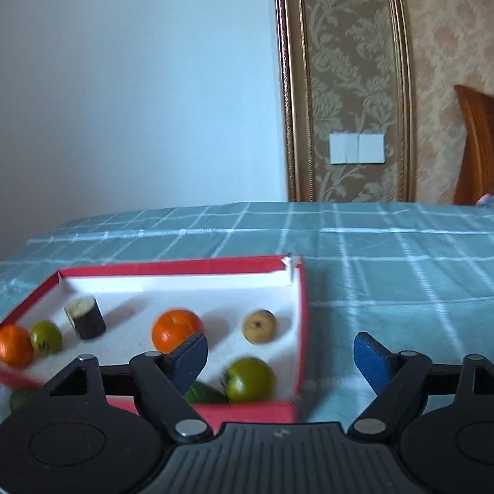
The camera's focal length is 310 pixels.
### What would you say the width of the small brown fruit @ (259, 326) is (inches)?
roughly 1.1 inches

